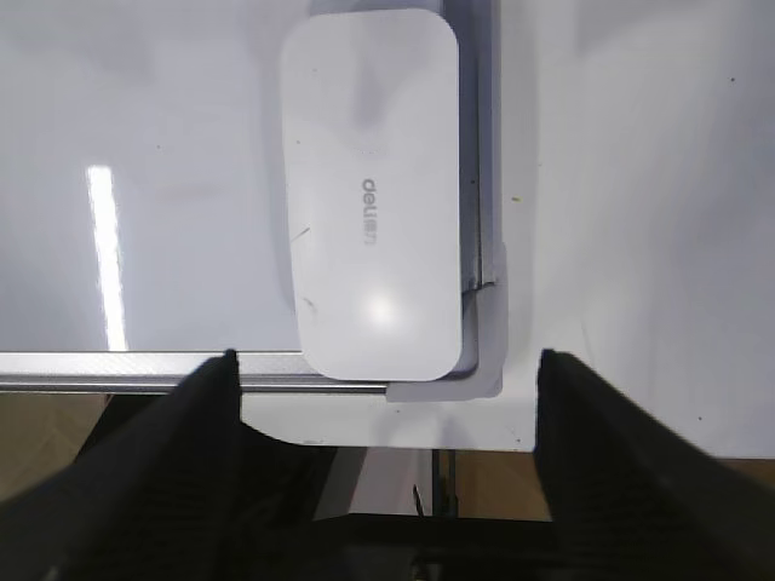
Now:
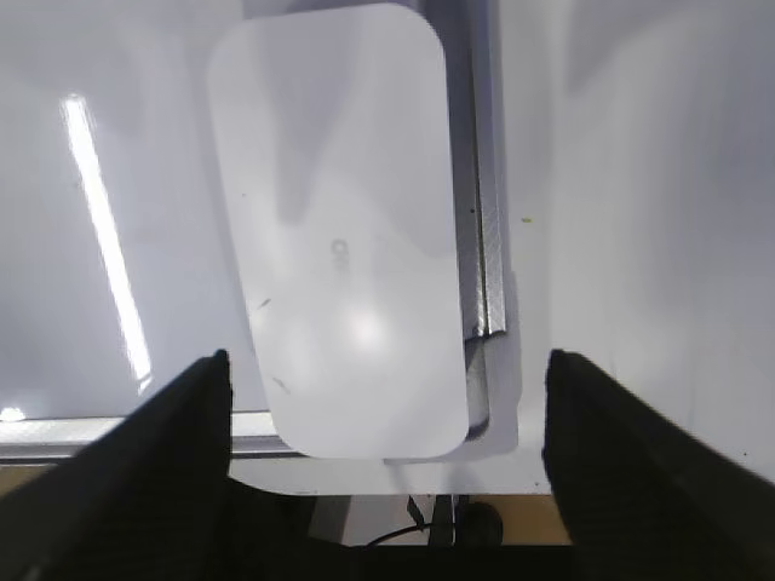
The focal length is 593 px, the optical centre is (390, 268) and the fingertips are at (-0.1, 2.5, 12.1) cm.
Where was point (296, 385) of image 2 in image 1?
[323, 308]
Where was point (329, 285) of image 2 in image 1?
[359, 229]
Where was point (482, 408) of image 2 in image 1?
[472, 356]
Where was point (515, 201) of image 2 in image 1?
[507, 180]
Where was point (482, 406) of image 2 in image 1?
[473, 353]
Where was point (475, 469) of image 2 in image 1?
[464, 420]
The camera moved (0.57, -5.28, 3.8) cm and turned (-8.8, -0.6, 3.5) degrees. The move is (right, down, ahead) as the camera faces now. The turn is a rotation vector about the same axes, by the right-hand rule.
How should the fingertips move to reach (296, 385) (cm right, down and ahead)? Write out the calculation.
Same point in image 1: (323, 308)
Lens distortion: small
Corrected for the turn = (323, 308) rotated by (8.8, 0.6, -3.5) degrees = (329, 221)
Shift in y = 221 − 385 = -164 px
Pixels from centre = 221 − 268 = -47 px
Depth = (focal length × move down − pixels from centre × move ahead) / shift = (593 × (-5.28) − (-47) × 3.8) / (-164) = (-3131.04 − (-178.6)) / (-164) = -2952.44 / (-164) = 18.0 cm
Right of the camera = (x − centre x) × depth / focal length = (296 − 390) × 18.0 / 593 = -2.9 cm
Down from the camera = (y − centre y) × depth / focal length = (385 − 268) × 18.0 / 593 = 3.6 cm
From the fingertips = (right, down, depth) − fingertips = (-2.9, 3.6, 18.0) − (-0.1, 2.5, 12.1) = (-2.8, 1.1, 5.9) cm
Would the fingertips close on that exact spot? no
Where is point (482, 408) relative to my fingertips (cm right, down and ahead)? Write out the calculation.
Same point in image 1: (472, 356)
Lens distortion: small
Corrected for the turn = (472, 356) rotated by (8.8, 0.6, -3.5) degrees = (480, 259)
Shift in y = 259 − 408 = -149 px
Pixels from centre = 259 − 268 = -9 px
Depth = (focal length × move down − pixels from centre × move ahead) / shift = (593 × (-5.28) − (-9) × 3.8) / (-149) = (-3131.04 − (-34.2)) / (-149) = -3096.84 / (-149) = 20.8 cm
Right of the camera = (x − centre x) × depth / focal length = (482 − 390) × 20.8 / 593 = 3.2 cm
Down from the camera = (y − centre y) × depth / focal length = (408 − 268) × 20.8 / 593 = 4.9 cm
From the fingertips = (right, down, depth) − fingertips = (3.2, 4.9, 20.8) − (-0.1, 2.5, 12.1) = (3.3, 2.4, 8.7) cm
Would the fingertips close on that exact spot? no
